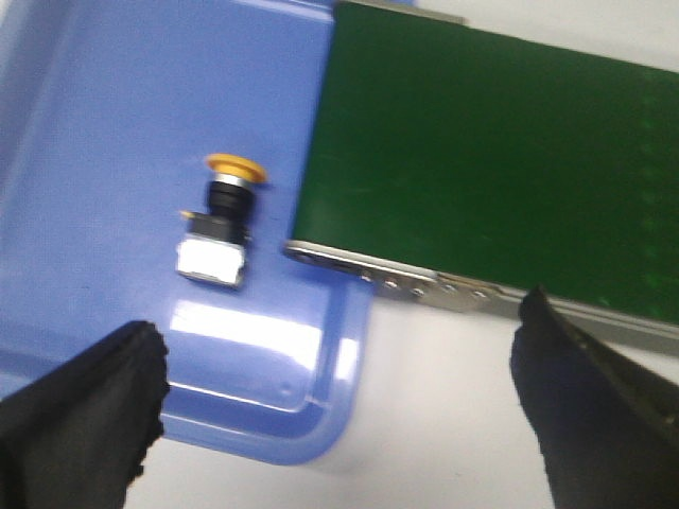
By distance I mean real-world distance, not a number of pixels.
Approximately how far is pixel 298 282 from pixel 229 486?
122 millimetres

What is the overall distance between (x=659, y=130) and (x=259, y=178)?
236 mm

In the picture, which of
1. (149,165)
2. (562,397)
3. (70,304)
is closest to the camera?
(562,397)

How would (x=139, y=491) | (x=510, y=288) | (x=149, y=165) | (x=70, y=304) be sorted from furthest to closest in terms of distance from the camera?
(x=149, y=165)
(x=70, y=304)
(x=139, y=491)
(x=510, y=288)

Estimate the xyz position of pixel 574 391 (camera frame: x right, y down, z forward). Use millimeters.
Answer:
(40, 28, 90)

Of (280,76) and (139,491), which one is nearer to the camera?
(139,491)

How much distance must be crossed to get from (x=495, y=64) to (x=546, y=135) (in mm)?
52

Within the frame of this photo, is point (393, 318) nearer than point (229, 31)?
Yes

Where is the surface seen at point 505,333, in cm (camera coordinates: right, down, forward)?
(10.5, 6.5, 33.3)

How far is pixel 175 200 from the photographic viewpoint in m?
0.34

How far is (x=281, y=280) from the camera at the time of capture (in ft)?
1.09

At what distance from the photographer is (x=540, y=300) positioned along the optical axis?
0.11m

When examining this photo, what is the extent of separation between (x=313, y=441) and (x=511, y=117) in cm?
21.1

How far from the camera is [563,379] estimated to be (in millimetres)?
94

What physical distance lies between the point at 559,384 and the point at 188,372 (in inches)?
10.22

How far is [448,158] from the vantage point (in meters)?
0.29

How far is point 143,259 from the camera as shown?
330mm

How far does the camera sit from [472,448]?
0.31 m

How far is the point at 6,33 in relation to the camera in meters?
0.34

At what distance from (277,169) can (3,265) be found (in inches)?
7.02

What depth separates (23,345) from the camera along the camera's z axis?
0.31 metres

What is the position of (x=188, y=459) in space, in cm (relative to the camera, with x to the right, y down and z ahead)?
(-8.7, 13.0, 29.9)

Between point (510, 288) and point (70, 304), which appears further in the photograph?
point (70, 304)
